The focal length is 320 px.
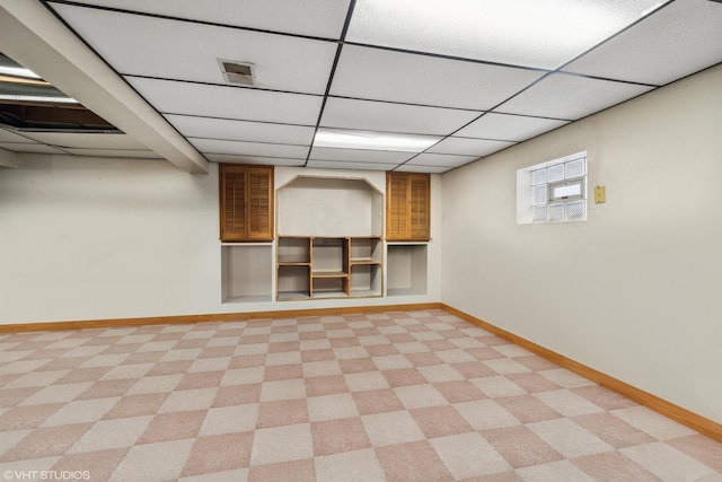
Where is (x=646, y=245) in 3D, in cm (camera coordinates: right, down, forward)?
(231, 4, 254)

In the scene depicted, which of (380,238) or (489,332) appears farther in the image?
(380,238)

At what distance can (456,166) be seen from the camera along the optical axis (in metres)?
5.18

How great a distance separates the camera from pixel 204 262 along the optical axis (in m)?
4.93

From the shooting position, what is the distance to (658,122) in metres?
2.46

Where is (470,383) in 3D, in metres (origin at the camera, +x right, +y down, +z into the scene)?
(1.01, 1.31, 2.91)

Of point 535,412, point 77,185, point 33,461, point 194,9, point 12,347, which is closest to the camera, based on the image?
point 194,9

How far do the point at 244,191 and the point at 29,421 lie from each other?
347 cm

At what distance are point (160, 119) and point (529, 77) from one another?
3.22m

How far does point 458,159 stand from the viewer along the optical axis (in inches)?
185

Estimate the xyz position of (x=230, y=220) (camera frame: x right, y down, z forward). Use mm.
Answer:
(-2054, -320, 4977)

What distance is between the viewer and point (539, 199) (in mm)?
3832

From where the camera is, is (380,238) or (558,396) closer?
(558,396)

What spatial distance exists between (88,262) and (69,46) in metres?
3.93

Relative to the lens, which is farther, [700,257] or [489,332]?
[489,332]

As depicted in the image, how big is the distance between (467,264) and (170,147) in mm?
4341

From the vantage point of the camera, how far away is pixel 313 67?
2.11 metres

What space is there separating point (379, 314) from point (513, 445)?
3477 mm

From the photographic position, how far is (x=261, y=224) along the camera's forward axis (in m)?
5.07

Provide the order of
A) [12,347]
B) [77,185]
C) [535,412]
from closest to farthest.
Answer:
[535,412]
[12,347]
[77,185]

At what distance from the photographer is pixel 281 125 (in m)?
3.22

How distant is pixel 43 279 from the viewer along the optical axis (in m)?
4.47

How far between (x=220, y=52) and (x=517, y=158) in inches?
136
